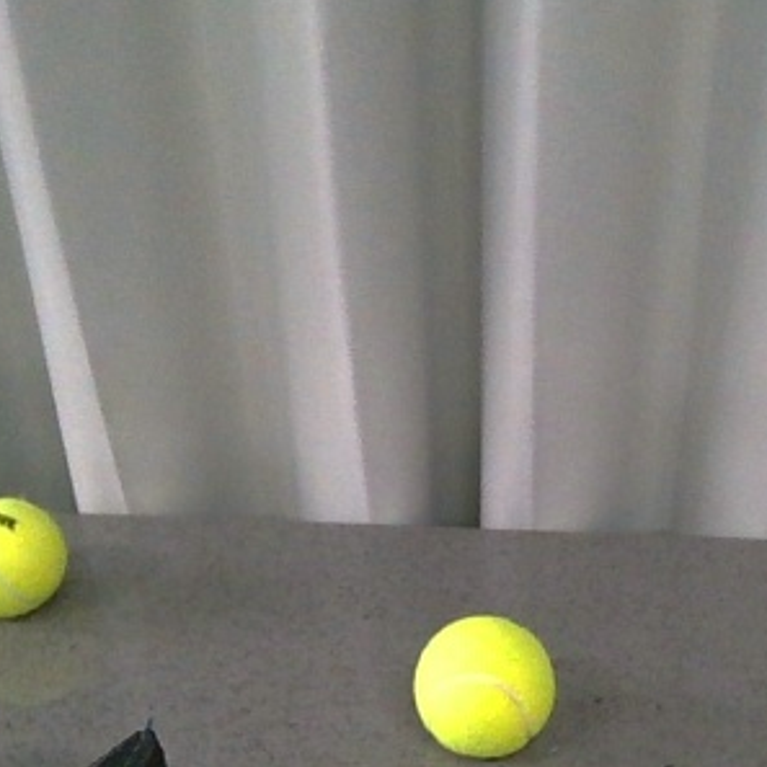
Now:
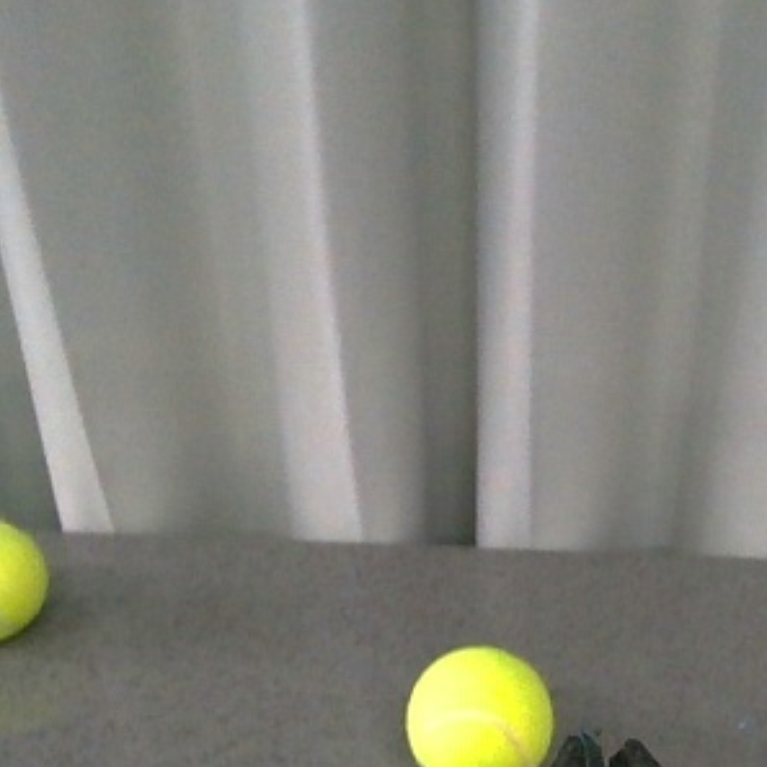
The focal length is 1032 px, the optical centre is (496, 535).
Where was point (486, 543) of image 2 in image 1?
[490, 524]
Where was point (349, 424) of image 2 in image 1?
[358, 408]
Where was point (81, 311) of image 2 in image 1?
[99, 298]
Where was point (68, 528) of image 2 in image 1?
[84, 509]
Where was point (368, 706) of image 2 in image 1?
[375, 676]
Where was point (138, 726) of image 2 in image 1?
[154, 695]
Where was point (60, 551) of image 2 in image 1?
[77, 531]
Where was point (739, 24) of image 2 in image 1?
[733, 19]
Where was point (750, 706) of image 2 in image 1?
[745, 677]
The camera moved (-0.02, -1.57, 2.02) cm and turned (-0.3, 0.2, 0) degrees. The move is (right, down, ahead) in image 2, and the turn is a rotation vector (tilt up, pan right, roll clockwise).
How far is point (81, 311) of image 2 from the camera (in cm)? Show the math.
In image 1: (99, 298)
Lens distortion: small
Corrected for the turn = (99, 298) rotated by (0.3, -0.2, 0) degrees = (94, 292)
Parallax in y = 292 - 311 = -19 px
Pixels from centre = 292 - 535 = -243 px
Depth = (focal length * move down - pixels from centre * move ahead) / parallax = (1032 * (-1.57) - (-243) * 2.02) / (-19) = (-1620.24 - (-490.86)) / (-19) = -1129.38 / (-19) = 59.4 cm
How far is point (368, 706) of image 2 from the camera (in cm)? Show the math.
In image 1: (375, 676)
Lens distortion: small
Corrected for the turn = (375, 676) rotated by (0.3, -0.2, 0) degrees = (371, 671)
Parallax in y = 671 - 706 = -35 px
Pixels from centre = 671 - 535 = 136 px
Depth = (focal length * move down - pixels from centre * move ahead) / parallax = (1032 * (-1.57) - 136 * 2.02) / (-35) = (-1620.24 - 274.72) / (-35) = -1894.96 / (-35) = 54.1 cm
